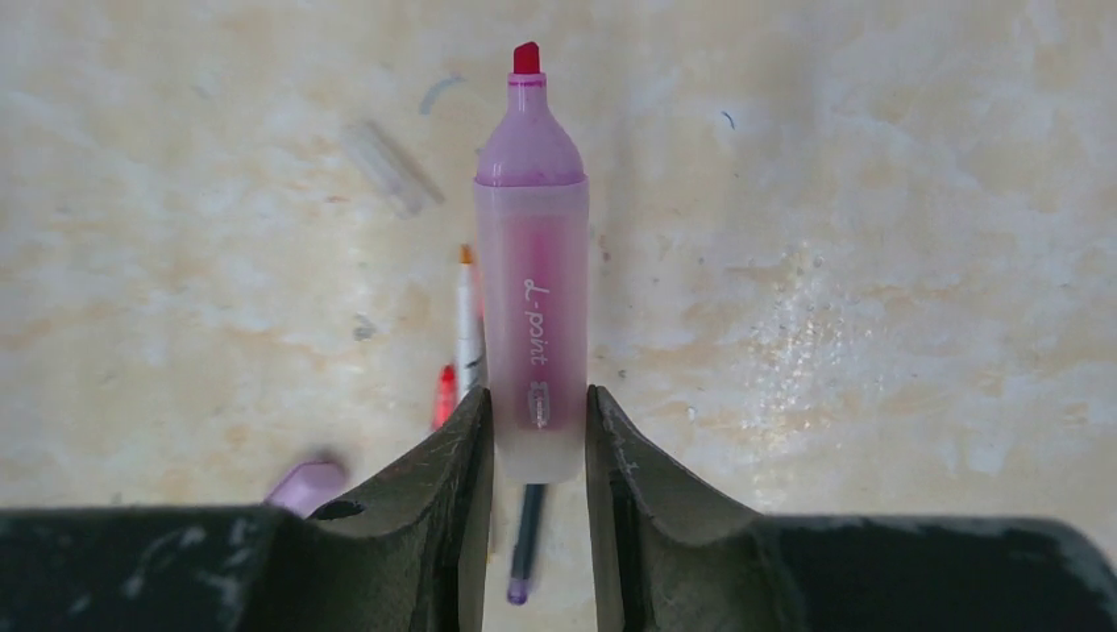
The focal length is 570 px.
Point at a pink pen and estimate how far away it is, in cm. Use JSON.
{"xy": [528, 187], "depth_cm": 10.9}
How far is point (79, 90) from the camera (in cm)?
24.3
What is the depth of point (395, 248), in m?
0.230
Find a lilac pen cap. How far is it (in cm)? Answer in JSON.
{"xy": [315, 479], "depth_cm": 25.4}
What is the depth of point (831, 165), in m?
0.194
